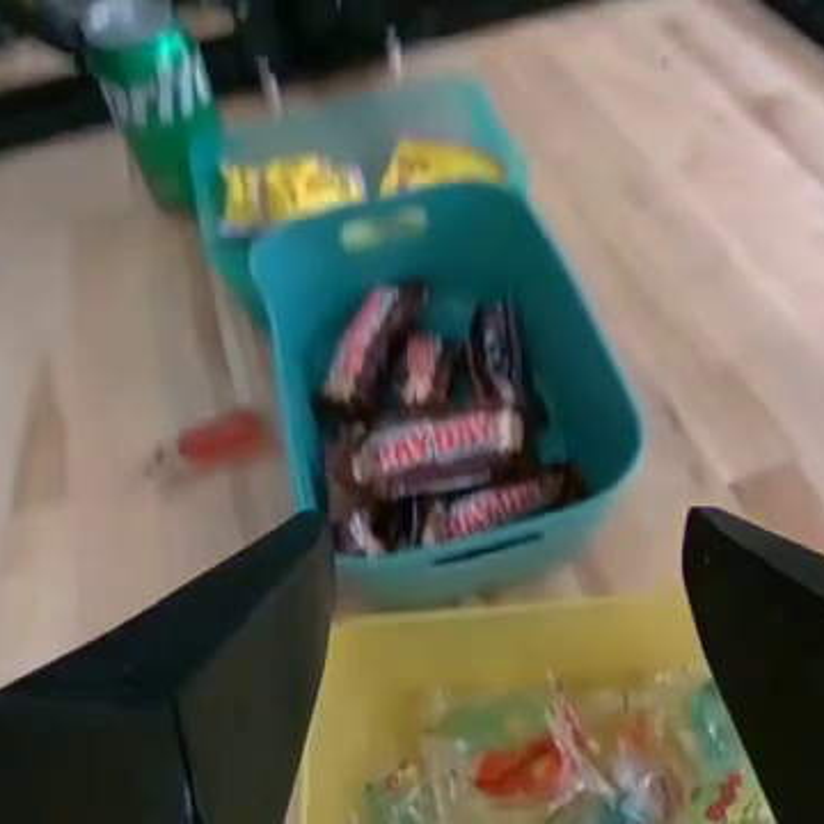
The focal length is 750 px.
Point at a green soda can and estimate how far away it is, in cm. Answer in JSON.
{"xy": [143, 53], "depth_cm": 43.2}
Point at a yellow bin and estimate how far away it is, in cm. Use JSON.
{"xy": [605, 639], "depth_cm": 28.2}
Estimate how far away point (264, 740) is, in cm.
7.7
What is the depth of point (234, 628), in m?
0.07
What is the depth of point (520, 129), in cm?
55.2
